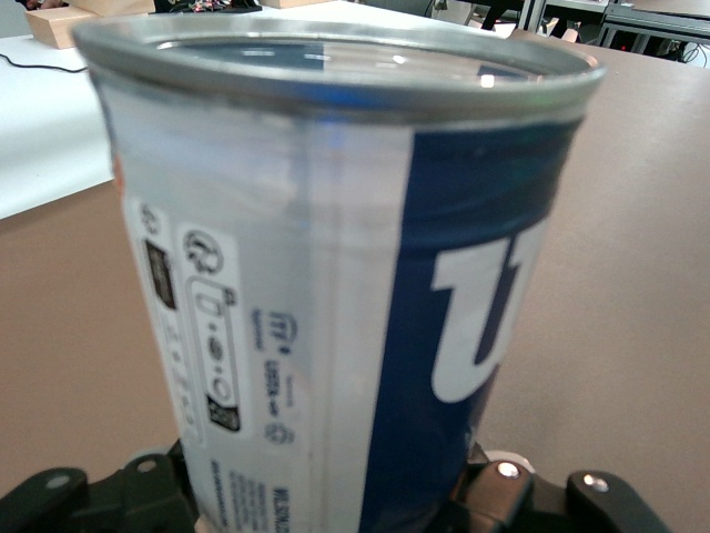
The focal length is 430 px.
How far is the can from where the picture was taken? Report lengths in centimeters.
6.1
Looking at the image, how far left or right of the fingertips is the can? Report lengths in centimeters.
0.8 right
